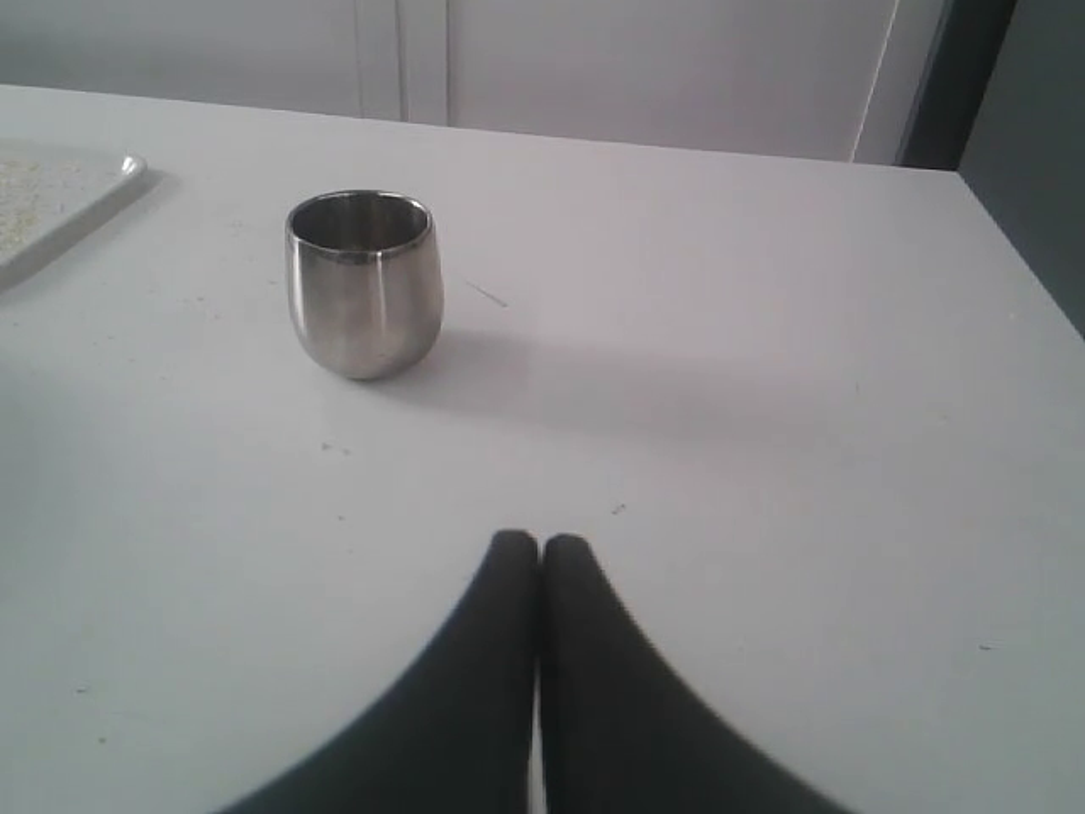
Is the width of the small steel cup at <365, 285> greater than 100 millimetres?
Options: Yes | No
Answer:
No
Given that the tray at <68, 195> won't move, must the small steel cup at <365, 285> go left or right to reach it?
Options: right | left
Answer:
left
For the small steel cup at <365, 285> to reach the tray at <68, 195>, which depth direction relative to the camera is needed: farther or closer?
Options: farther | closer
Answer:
farther
